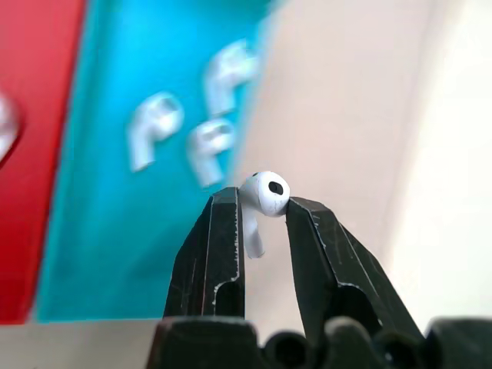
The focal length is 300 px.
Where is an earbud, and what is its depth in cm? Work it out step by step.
Location: (157, 118)
Opposite edges: (129, 153), (174, 98)
Apparent size = √((174 - 129)² + (153 - 98)²) = 71 px
True size ≈ 3.1 cm
Distance = focal length · true size / apparent size = 300 · 3.1 / 71 = 13.1 cm
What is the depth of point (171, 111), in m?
0.133
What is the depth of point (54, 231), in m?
0.115
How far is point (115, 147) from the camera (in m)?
0.124
